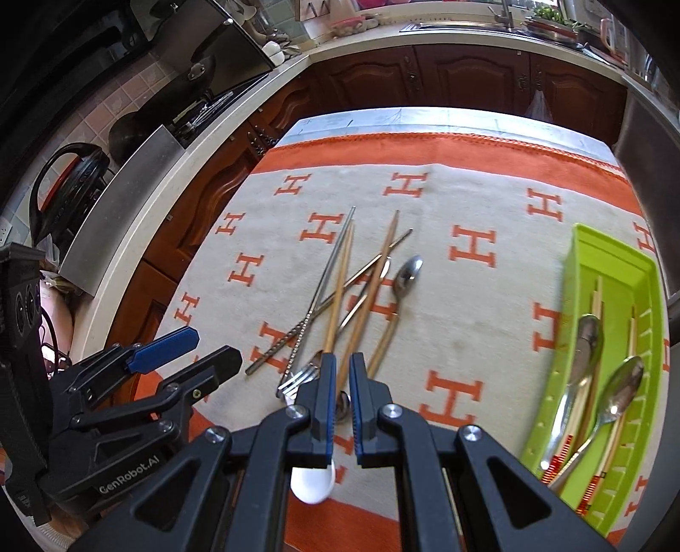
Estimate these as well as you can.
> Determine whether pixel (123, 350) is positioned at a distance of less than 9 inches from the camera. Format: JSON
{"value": true}
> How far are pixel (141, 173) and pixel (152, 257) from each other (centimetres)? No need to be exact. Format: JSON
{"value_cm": 17}
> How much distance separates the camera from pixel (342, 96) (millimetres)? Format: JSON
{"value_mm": 743}
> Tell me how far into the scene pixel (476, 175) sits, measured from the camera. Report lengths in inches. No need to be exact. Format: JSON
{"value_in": 10}
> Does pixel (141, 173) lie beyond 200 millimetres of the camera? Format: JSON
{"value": true}
